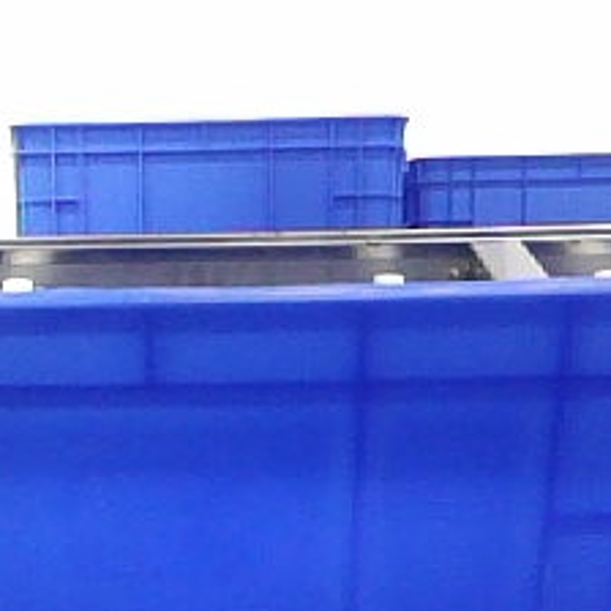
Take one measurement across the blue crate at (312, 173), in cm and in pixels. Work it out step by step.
Physical size ≈ 38.6 cm
Opposite edges: (18, 182), (402, 171)
Size in pixels = √((402 − 18)² + (182 − 171)²) = 384 px
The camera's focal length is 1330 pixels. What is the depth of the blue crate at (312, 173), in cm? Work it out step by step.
Distance = focal length × physical size / size in pixels = 1330 × 38.6 / 384 = 133.7 cm
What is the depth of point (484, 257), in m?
0.98
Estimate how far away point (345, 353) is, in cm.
42.4
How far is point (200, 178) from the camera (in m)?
1.34
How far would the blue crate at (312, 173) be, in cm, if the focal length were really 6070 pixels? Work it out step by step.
Distance = focal length × physical size / size in pixels = 6070 × 38.6 / 384 = 610.2 cm
